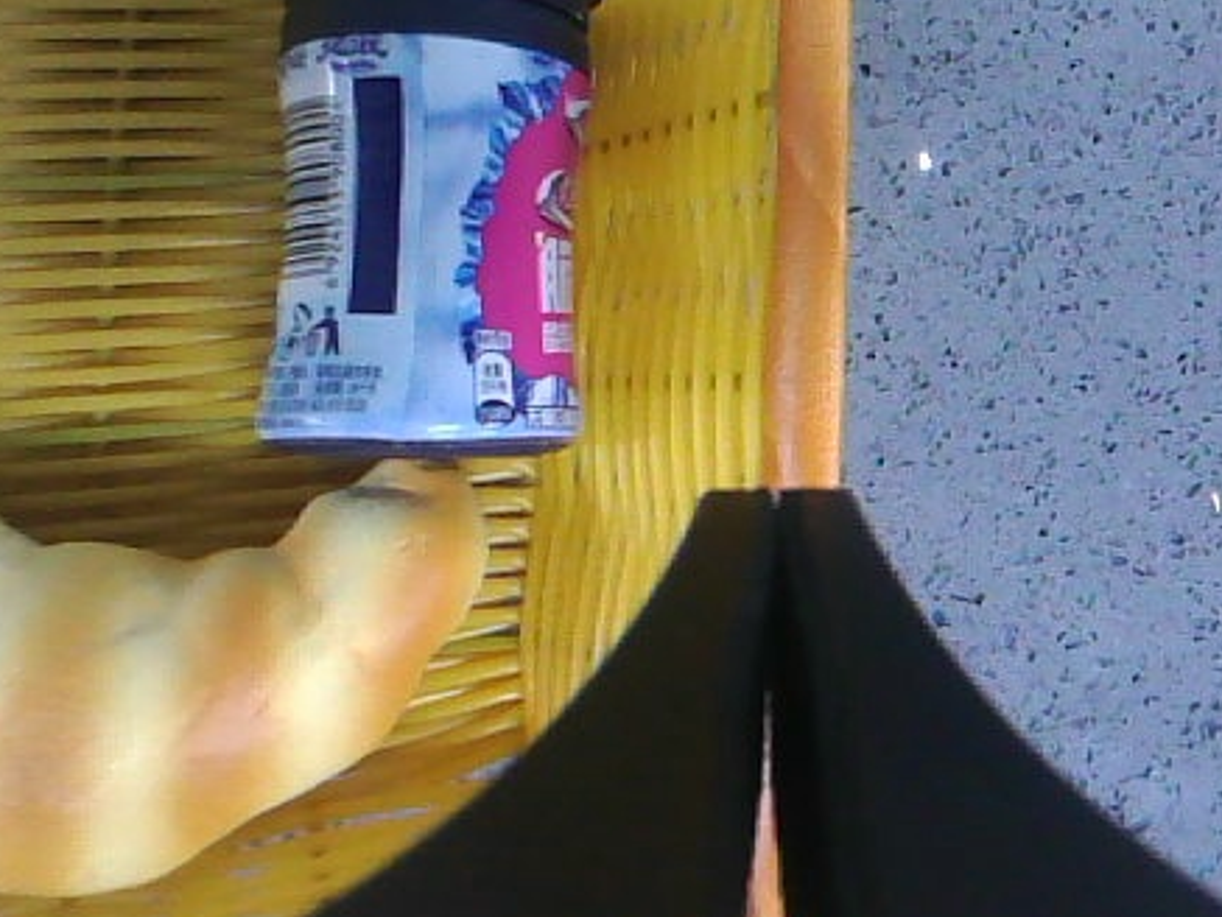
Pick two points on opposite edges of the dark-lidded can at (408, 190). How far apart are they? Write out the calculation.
Physical span ~ 4.2 cm
Edges: (290, 186), (572, 197)
Apparent span = sqrt((572 - 290)**2 + (197 - 186)**2) = 282 px
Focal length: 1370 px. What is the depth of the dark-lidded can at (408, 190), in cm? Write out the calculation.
Depth = focal length * physical span / apparent span = 1370 * 4.2 / 282 = 20.4 cm
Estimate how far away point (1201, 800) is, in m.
0.280
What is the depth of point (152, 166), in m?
0.239
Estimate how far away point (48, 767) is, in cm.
18.9
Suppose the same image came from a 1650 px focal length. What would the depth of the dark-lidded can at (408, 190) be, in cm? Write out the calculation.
Depth = focal length * physical span / apparent span = 1650 * 4.2 / 282 = 24.6 cm
